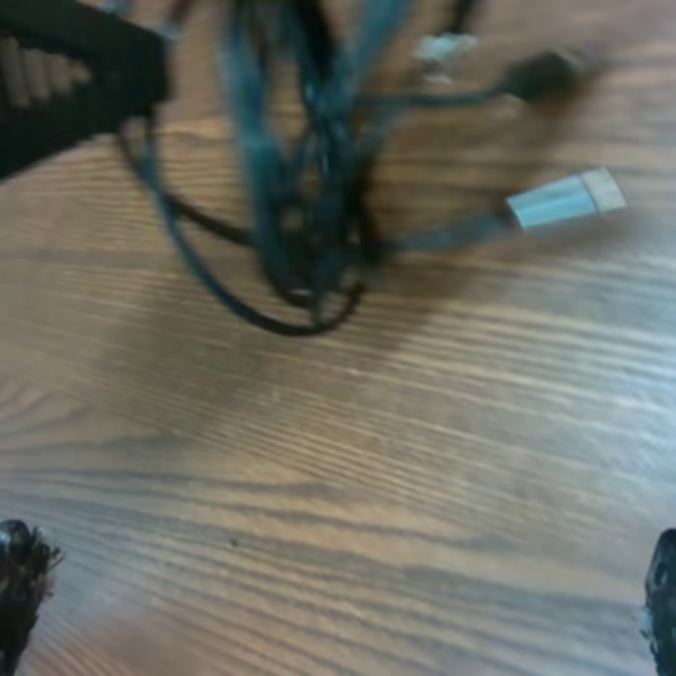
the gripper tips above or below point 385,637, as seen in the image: above
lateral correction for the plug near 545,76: right
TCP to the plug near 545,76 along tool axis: 16cm
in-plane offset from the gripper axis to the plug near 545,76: 6cm to the right; 7cm up
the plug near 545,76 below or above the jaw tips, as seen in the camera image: above
